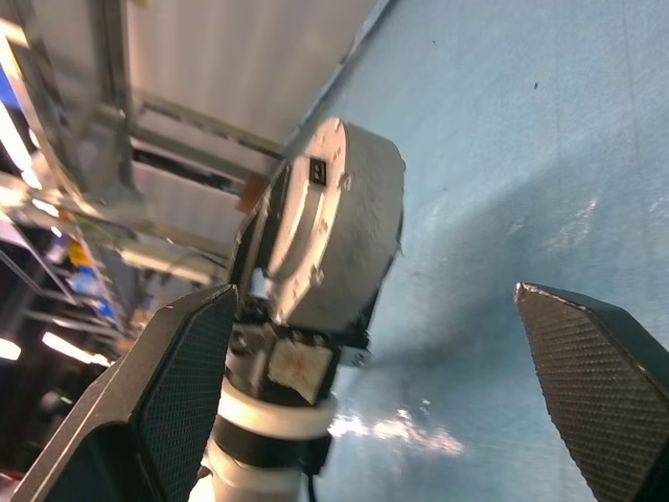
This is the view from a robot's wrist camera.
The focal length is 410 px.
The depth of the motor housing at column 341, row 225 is 12.6 cm.
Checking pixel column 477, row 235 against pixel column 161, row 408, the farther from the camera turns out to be pixel column 477, row 235.
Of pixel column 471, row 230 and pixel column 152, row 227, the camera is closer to pixel column 471, row 230.
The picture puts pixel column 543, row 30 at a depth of 24.5 cm.
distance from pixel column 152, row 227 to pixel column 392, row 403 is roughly 79.5 cm
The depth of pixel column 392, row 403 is 26.1 cm.
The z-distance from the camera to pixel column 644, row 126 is 16.5 cm.
